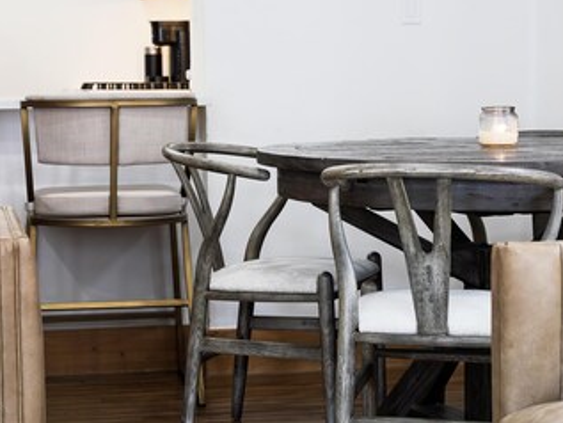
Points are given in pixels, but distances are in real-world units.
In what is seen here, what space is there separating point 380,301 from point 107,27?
12.8 feet

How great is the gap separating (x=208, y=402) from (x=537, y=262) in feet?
7.36

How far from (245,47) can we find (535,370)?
2503mm

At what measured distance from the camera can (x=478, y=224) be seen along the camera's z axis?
4.59 metres

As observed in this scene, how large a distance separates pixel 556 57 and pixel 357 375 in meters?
1.73

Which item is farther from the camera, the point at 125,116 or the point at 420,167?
the point at 125,116

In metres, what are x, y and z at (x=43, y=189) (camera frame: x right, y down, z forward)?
(-0.76, -0.07, 4.84)

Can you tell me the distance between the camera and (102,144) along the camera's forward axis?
458 cm

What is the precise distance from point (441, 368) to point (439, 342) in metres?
0.59

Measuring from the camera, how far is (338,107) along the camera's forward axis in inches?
195

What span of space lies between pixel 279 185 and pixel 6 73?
3445mm

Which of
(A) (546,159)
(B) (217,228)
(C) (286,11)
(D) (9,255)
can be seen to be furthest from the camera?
(C) (286,11)

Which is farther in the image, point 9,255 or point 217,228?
point 217,228

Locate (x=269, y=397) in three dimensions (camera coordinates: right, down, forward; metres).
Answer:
(-0.04, 0.58, 4.71)

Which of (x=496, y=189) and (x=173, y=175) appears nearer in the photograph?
(x=496, y=189)

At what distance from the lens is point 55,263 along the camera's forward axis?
506 cm

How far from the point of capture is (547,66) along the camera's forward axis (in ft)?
16.4

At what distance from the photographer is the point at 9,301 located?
287 cm

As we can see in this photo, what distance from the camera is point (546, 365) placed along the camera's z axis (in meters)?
2.58

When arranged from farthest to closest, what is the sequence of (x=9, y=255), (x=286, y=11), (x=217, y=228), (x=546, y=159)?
(x=286, y=11), (x=217, y=228), (x=546, y=159), (x=9, y=255)

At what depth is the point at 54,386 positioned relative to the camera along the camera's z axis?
4.92m

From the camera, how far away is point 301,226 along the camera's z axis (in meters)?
4.94

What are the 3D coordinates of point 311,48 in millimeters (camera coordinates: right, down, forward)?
(99, -533, 4928)
